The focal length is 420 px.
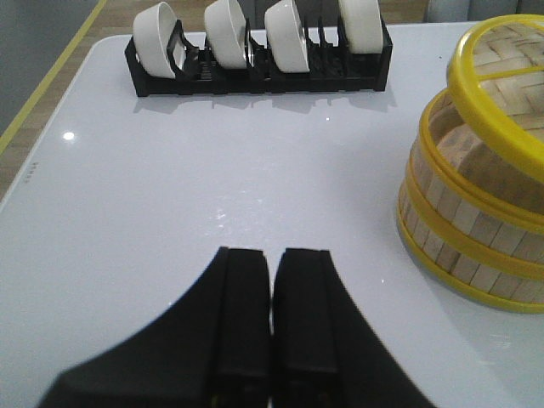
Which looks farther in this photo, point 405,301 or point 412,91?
point 412,91

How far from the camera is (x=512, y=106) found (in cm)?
32.1

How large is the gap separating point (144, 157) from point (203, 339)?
529 millimetres

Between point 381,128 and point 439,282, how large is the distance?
0.253 meters

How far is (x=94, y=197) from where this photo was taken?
52.5 centimetres

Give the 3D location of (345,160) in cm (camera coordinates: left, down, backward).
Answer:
(-9.8, -3.3, -55.9)

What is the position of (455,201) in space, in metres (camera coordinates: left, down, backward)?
(-0.157, 0.014, -0.361)

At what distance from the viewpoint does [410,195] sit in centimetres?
43.1

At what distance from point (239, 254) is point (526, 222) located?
29.2 centimetres

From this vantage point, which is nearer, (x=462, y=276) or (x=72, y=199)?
(x=462, y=276)

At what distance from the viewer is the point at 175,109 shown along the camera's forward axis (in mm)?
653

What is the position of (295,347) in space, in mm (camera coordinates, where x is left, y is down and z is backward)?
(-4, 30, -78)

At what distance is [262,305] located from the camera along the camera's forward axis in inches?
3.59

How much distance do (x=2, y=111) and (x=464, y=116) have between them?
84.28 inches

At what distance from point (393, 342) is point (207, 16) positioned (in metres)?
0.513

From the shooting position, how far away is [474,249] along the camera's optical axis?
37.3cm

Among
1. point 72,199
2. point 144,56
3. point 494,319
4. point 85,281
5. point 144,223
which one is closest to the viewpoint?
point 494,319

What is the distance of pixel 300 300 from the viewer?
92mm

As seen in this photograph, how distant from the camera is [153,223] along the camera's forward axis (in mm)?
489

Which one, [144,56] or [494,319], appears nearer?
[494,319]

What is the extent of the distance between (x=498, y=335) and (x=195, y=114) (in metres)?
0.483

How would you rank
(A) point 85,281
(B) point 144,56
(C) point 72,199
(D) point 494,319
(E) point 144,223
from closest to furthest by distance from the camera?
(D) point 494,319
(A) point 85,281
(E) point 144,223
(C) point 72,199
(B) point 144,56

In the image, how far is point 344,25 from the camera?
0.630 meters
